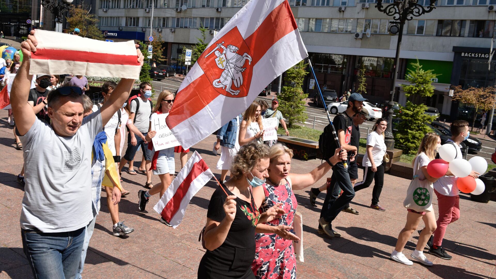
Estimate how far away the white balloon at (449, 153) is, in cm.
598.8
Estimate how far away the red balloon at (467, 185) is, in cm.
598.0
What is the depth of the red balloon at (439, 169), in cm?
555.1
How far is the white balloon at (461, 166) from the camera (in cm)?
580.9
